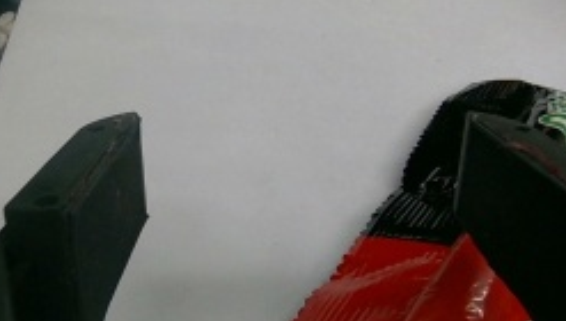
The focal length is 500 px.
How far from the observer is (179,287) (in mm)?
133

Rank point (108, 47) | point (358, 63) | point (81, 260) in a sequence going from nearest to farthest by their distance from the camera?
point (81, 260) < point (108, 47) < point (358, 63)

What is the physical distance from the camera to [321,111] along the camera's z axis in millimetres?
189

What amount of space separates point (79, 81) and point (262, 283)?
101mm

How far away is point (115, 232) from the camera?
8.0cm

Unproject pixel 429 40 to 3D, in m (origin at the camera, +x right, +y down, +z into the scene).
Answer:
(0.069, -0.057, 0.236)

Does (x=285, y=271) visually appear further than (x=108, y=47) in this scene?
No

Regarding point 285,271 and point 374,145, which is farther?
point 374,145

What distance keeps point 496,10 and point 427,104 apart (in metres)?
0.10

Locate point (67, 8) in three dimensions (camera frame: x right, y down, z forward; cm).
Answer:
(-9.3, -6.6, 20.5)

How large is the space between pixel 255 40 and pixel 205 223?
0.317ft

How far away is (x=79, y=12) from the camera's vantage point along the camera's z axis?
0.669 feet

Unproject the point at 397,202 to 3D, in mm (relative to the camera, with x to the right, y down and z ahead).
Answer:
(33, 12, 147)

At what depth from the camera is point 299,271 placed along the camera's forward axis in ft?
0.47

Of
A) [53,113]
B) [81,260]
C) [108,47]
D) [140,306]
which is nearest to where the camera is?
[81,260]

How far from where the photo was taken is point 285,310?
0.13 m

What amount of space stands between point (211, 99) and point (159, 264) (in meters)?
0.07

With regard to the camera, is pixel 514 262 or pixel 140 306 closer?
pixel 514 262

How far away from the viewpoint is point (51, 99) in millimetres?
168

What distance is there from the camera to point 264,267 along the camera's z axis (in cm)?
14.1

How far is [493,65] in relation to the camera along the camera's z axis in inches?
9.12

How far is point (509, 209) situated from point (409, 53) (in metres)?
0.15

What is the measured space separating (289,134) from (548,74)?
0.450 feet
